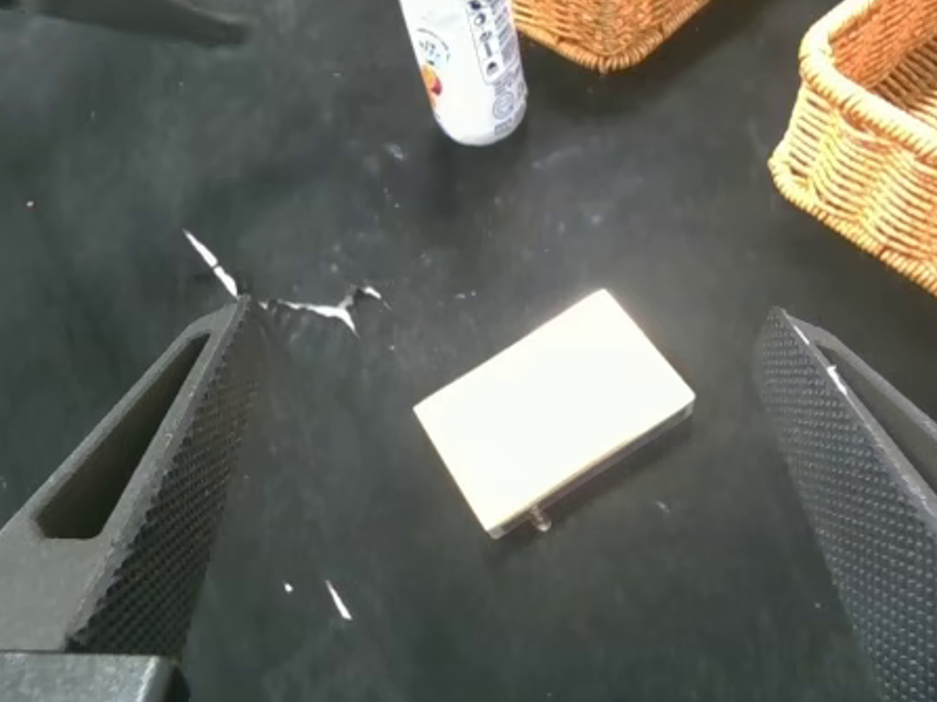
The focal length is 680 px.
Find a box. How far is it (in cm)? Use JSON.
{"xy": [556, 413], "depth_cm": 27.3}
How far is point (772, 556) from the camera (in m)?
0.248
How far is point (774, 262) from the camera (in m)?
0.298
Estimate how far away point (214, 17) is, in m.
0.255
